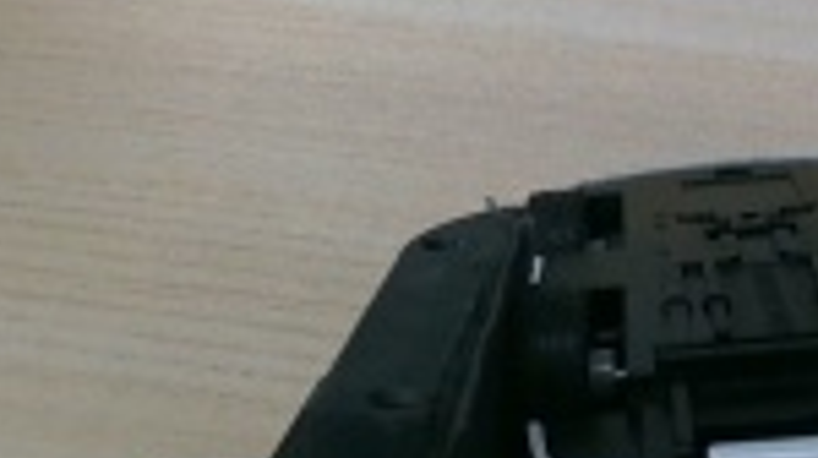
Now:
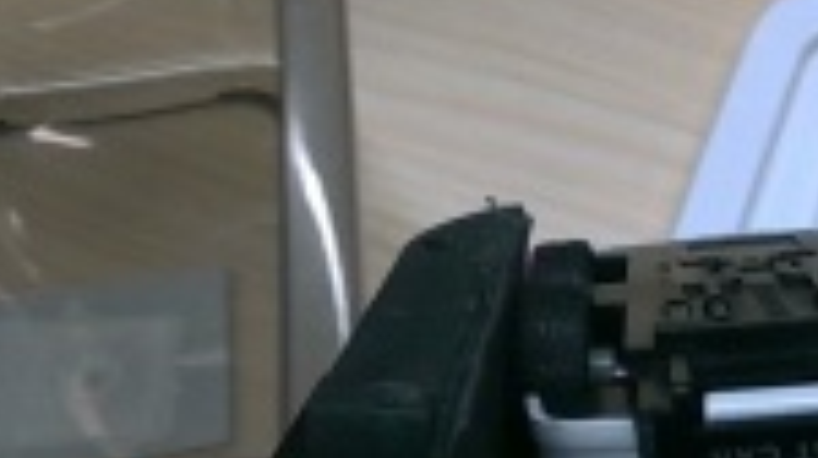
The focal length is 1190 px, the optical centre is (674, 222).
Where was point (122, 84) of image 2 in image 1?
out of view
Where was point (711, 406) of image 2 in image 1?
moved
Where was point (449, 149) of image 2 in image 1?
out of view
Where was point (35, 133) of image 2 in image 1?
out of view
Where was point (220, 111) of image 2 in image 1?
out of view
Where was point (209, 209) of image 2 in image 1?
out of view
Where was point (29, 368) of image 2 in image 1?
out of view
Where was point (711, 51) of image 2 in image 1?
out of view
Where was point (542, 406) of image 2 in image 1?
on the gripper
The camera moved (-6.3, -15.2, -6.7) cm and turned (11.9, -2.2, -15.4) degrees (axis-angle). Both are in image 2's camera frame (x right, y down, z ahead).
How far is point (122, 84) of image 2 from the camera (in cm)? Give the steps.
In image 1: out of view, so can't triangulate
Depth ≈ 34.1 cm
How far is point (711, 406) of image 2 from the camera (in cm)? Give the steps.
In image 1: it moved, so can't triangulate
Depth ≈ 8.0 cm
